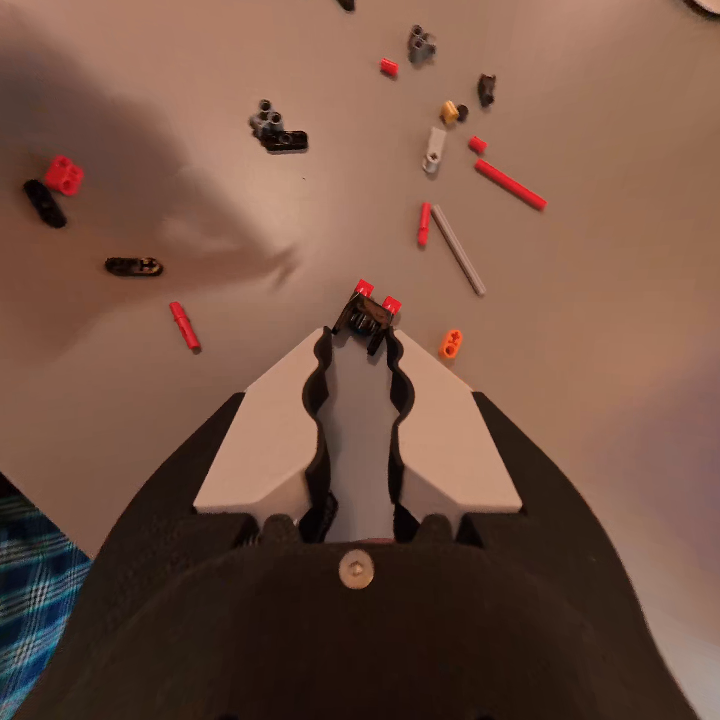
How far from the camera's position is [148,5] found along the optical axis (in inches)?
6.35

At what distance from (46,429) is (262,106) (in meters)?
0.187

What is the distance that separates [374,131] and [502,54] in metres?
0.100

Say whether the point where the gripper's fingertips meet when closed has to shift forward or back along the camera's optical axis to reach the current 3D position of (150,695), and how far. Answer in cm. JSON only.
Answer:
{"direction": "back", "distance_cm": 11.5}

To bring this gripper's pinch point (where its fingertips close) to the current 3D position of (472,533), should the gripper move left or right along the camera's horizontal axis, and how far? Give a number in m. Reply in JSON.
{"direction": "right", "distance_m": 0.022}

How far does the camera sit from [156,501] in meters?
0.063

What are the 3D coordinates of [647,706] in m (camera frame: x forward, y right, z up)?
(0.037, 0.036, -0.043)

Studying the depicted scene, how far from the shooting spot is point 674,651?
161 millimetres

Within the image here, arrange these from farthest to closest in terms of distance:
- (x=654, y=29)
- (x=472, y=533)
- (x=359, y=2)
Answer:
(x=654, y=29)
(x=359, y=2)
(x=472, y=533)

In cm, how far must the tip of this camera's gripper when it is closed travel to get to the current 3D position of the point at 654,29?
29.0

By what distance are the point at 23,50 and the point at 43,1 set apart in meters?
0.030

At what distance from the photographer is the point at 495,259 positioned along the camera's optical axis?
172mm

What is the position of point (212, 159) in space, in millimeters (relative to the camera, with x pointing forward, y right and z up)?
(158, -77, 105)

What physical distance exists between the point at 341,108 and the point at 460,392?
17.4 centimetres

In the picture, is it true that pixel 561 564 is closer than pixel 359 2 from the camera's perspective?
Yes

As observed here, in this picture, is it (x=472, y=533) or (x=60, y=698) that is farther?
(x=472, y=533)

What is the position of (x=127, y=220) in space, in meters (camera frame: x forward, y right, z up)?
(0.149, -0.115, 0.069)

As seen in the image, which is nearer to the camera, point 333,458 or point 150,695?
point 150,695

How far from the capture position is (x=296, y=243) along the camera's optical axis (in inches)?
6.27

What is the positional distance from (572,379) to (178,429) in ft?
0.685

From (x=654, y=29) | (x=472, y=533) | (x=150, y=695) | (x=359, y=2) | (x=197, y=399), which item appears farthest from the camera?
(x=654, y=29)

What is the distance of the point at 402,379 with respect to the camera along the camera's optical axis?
10.1 cm

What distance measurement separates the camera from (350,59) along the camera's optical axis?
0.569 ft

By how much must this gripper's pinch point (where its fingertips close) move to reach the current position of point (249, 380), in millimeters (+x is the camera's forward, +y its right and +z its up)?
(-3, -55, -25)

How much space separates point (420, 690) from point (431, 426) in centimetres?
5.1

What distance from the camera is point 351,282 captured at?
0.528 ft

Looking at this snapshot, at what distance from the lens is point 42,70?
151 millimetres
